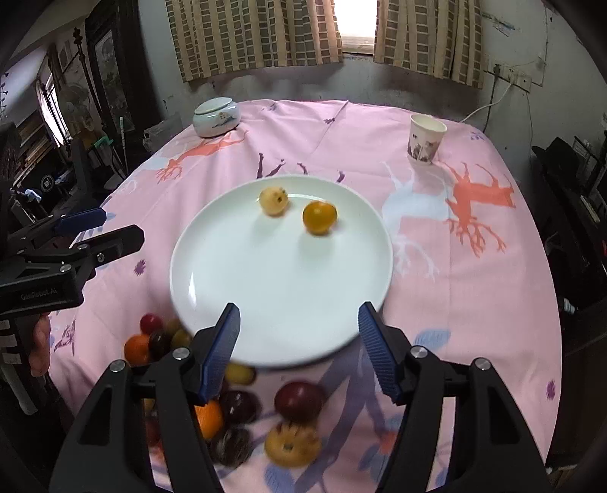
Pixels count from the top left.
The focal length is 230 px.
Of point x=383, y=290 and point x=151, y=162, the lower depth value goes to point x=383, y=290.
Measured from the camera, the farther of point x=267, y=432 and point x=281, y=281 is point x=281, y=281.
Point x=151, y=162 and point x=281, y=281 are 20.5 inches apart.
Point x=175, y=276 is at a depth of 9.5 inches.
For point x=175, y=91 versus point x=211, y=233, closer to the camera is point x=211, y=233.
